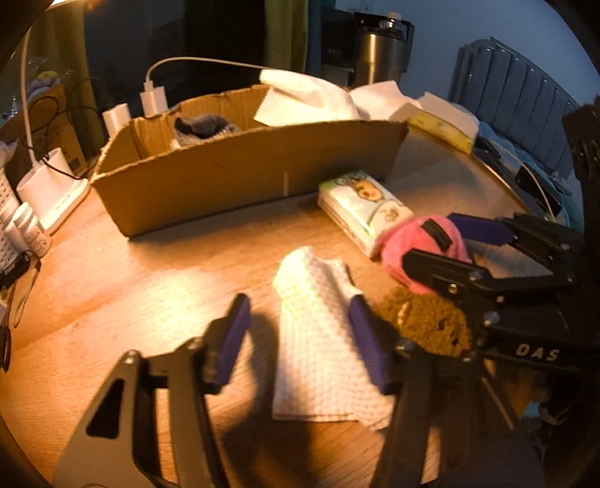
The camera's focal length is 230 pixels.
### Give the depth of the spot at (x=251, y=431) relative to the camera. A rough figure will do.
Roughly 0.08 metres

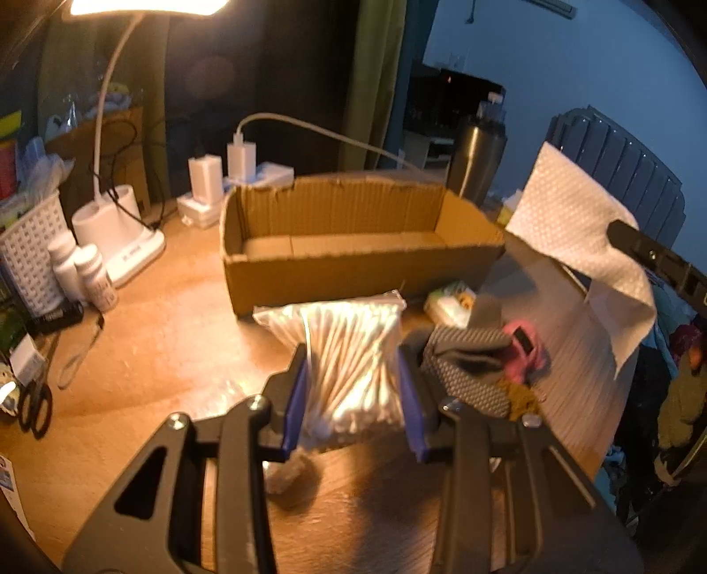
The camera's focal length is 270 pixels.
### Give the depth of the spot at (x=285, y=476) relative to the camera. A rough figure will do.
Roughly 0.12 metres

